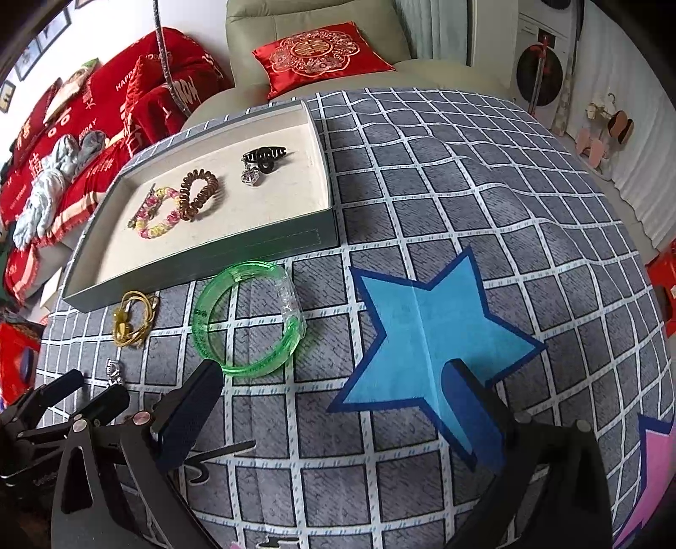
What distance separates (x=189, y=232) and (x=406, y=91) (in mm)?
371

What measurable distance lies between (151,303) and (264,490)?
6.42 inches

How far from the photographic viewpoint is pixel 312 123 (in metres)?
0.219

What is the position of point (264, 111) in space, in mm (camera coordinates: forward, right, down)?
(251, -80, -213)

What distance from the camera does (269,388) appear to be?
0.136 metres

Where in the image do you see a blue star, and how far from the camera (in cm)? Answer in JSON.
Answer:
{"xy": [427, 333], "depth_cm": 13.9}

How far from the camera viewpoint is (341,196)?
20.0cm

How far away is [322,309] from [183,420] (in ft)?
0.334

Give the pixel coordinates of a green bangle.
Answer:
(249, 317)

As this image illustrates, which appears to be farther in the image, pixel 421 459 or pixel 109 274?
pixel 109 274

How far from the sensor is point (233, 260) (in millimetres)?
169

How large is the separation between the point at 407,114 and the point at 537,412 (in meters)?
0.333

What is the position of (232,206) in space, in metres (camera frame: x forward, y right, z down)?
(0.211, -0.087, -0.073)

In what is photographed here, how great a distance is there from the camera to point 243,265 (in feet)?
0.548

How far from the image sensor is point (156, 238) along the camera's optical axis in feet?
0.688

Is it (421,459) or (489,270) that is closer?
(421,459)

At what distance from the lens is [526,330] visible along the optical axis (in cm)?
12.8

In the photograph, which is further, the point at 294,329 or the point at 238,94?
the point at 238,94

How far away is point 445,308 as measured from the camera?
0.474 ft
